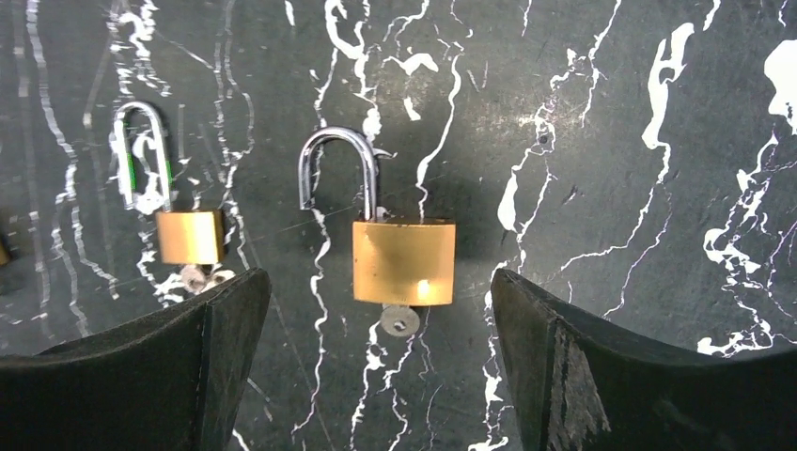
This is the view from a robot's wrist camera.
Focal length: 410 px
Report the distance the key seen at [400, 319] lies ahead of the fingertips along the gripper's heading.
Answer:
1.4 centimetres
